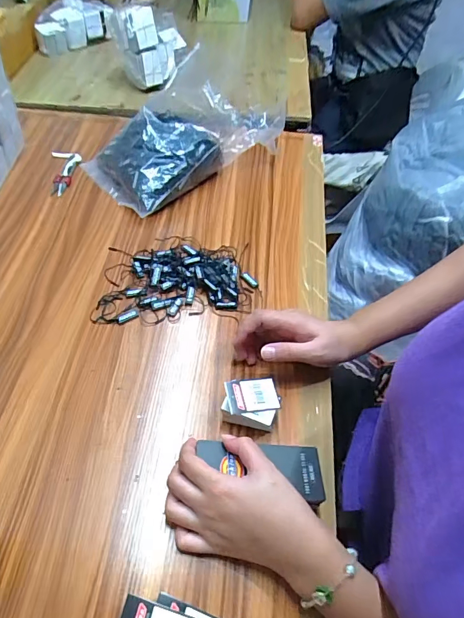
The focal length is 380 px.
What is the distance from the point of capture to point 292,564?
0.864 feet

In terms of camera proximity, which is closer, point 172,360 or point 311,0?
point 172,360

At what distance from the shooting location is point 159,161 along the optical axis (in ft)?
1.981

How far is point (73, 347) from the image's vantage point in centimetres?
42.6

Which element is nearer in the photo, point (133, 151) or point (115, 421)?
point (115, 421)

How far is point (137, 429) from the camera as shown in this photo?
0.364 metres

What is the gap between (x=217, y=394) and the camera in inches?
15.99

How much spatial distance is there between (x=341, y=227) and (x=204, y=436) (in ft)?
3.924

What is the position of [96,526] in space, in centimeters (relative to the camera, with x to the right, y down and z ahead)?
(-12.0, 19.4, 29.2)

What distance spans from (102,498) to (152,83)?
2.673 feet

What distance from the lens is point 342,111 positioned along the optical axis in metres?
1.242

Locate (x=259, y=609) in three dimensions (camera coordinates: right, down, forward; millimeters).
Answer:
(23, 242, 273)

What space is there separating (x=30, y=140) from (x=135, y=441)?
62.4 centimetres

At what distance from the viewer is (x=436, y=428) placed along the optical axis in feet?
0.809

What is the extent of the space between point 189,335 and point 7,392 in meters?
0.216

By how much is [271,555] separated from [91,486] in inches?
6.68

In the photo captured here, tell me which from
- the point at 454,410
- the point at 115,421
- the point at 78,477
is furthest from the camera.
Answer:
the point at 115,421

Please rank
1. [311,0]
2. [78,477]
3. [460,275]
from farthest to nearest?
[311,0] → [460,275] → [78,477]

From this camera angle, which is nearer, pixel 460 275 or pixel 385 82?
pixel 460 275

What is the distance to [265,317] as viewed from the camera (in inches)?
15.85

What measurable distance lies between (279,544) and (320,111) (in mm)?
1234

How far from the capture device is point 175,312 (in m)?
0.477

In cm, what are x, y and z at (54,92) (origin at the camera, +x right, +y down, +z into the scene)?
(-37.2, -42.1, 83.1)
